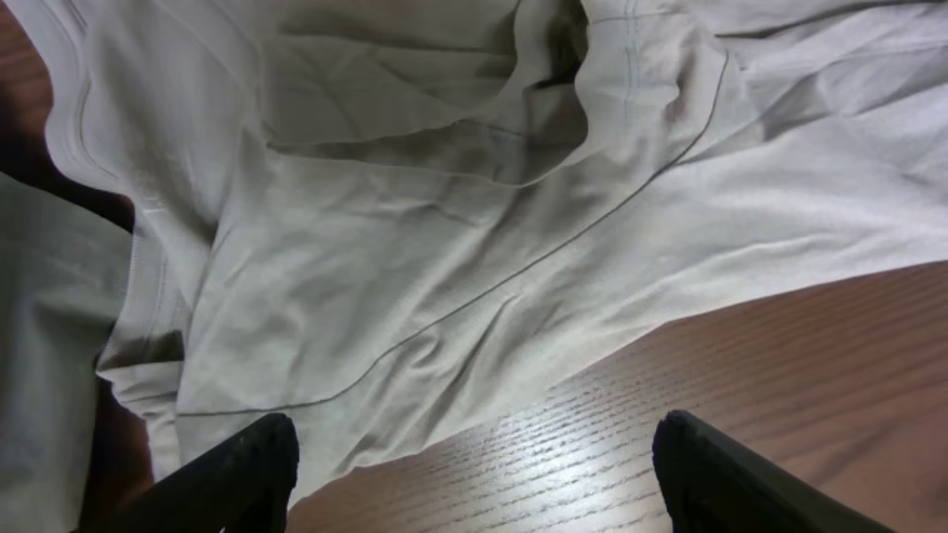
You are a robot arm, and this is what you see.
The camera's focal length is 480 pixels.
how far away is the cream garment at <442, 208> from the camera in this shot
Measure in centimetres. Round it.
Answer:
19 cm.
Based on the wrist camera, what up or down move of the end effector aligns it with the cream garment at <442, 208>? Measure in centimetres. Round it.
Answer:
It's 1 cm up.
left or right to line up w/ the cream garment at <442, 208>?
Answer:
Left, I think.
